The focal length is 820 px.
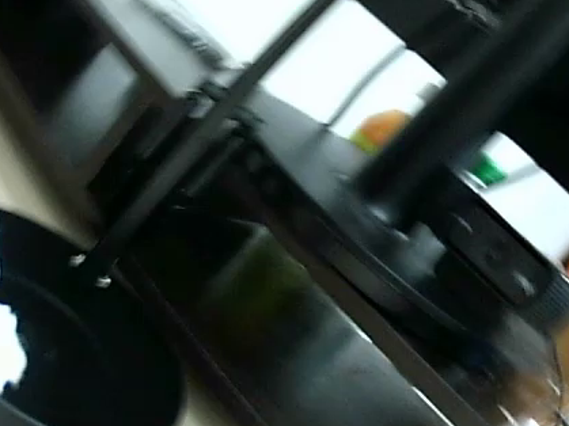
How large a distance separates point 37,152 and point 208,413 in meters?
0.24

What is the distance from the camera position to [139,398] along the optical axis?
1.218 feet

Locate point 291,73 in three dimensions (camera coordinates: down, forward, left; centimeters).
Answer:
(-14.6, 84.0, -0.6)

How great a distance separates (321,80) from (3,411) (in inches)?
25.05

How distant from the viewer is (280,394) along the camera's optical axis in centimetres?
44.7

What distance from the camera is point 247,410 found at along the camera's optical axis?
415 millimetres

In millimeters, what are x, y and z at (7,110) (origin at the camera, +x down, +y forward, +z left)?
(-78, 569, 212)

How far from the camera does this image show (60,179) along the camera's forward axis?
52.2 centimetres

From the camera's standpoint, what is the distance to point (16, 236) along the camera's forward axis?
402 mm

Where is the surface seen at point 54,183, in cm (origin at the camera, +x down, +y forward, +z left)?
(-2.1, 53.0, 15.8)

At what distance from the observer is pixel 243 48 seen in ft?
2.69

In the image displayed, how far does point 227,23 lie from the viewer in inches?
31.21

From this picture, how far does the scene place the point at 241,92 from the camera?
0.37 metres

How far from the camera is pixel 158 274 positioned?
476 millimetres
